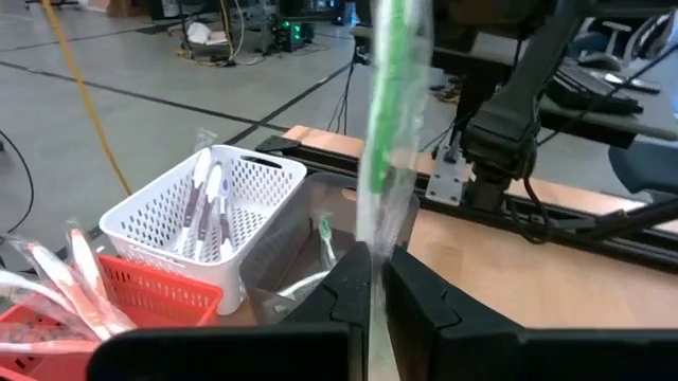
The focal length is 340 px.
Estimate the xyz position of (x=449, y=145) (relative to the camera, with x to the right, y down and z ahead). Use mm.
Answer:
(201, -91, 641)

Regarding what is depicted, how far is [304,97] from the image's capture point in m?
3.204

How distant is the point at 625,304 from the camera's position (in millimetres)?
387

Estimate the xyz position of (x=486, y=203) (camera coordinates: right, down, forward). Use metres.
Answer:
(0.205, 0.014, 0.484)

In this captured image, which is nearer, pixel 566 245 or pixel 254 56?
pixel 566 245

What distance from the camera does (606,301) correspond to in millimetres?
389

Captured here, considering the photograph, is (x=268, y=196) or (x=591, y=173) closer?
(x=268, y=196)

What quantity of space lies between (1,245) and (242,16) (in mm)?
3498

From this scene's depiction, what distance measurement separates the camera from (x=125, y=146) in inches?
88.64

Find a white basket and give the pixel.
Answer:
(229, 212)

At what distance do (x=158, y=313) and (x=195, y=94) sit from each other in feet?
10.389

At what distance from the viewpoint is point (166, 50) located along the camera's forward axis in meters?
4.212

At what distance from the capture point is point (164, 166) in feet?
6.853

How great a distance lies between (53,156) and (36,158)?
0.083m

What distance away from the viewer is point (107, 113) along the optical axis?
8.675ft

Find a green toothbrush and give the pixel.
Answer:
(391, 116)

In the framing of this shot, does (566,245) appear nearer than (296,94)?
Yes

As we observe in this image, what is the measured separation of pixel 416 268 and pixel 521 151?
40.8 centimetres

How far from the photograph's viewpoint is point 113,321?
0.902 ft
